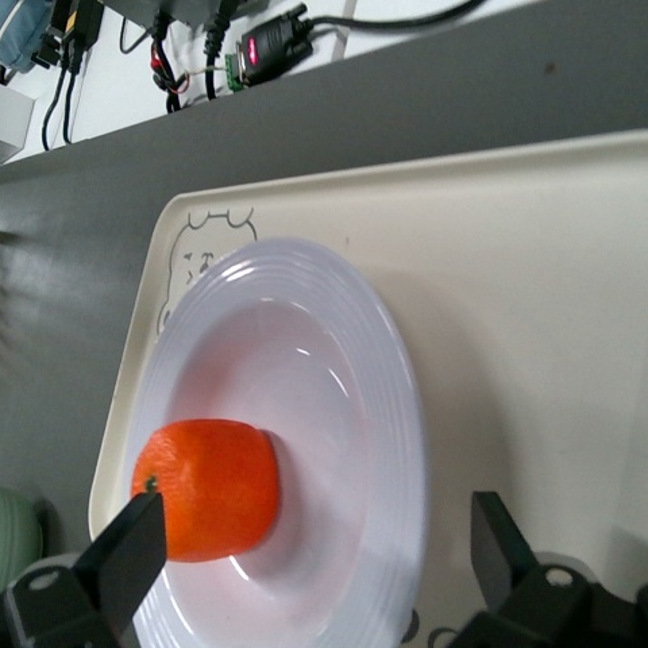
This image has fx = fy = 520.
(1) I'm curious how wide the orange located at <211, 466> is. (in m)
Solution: Close to 0.070 metres.
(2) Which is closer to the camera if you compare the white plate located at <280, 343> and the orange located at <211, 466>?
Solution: The orange, I think.
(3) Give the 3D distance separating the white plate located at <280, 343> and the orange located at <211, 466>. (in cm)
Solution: Just about 7.3 centimetres.
